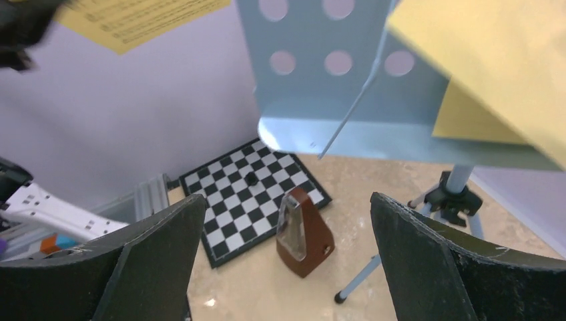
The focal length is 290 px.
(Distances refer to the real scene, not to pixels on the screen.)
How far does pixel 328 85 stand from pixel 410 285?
167mm

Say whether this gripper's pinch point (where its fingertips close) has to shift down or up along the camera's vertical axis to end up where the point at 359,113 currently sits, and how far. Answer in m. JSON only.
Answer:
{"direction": "up", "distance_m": 0.069}

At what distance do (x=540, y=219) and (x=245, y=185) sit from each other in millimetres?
663

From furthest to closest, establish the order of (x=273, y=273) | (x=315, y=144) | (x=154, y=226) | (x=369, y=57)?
1. (x=273, y=273)
2. (x=315, y=144)
3. (x=369, y=57)
4. (x=154, y=226)

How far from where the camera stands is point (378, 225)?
0.447 ft

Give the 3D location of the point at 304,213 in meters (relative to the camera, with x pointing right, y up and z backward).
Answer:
(0.028, -0.085, -0.503)

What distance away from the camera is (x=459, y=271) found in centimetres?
7.2

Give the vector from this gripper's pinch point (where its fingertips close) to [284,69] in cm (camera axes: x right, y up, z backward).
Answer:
(-0.2, 10.2, -8.2)

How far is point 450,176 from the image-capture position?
338 mm

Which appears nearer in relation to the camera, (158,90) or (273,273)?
(273,273)

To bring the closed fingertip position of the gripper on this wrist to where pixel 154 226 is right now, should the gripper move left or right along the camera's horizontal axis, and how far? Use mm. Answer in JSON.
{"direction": "left", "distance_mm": 43}

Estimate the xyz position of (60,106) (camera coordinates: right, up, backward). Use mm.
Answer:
(-492, 125, -618)

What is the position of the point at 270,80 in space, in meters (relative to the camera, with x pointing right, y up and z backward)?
(-0.015, 0.069, -0.240)

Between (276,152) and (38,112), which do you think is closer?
(38,112)

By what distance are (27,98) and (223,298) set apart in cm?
57.5

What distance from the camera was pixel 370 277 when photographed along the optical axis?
23.00 inches

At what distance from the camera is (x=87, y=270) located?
0.204ft

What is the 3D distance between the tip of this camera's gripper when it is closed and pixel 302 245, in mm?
419

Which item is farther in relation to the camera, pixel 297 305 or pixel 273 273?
pixel 273 273

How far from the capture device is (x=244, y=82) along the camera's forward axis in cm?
76.3

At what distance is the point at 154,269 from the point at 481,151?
0.769 ft

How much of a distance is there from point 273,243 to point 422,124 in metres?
0.51

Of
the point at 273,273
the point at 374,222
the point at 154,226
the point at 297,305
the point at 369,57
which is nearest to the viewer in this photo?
the point at 154,226

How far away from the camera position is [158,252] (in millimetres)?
96

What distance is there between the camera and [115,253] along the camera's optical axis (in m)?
0.07

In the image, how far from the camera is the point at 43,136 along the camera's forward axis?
0.64 meters

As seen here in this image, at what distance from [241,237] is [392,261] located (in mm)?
586
